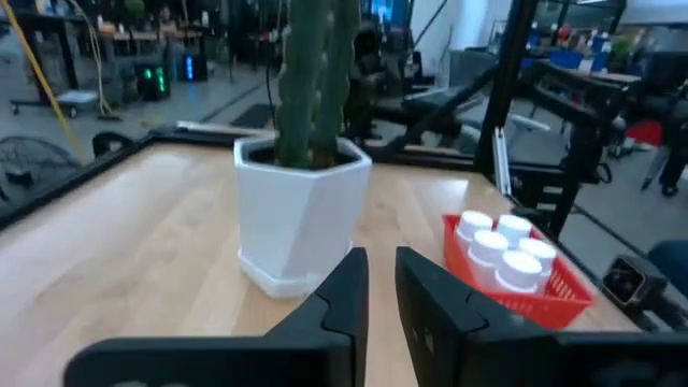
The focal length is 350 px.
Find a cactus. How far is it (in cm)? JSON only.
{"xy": [324, 19], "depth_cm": 28.2}
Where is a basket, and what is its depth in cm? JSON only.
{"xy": [553, 307], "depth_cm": 33.1}
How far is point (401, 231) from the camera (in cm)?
51.0
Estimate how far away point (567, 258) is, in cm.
48.7
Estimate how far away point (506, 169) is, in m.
0.730
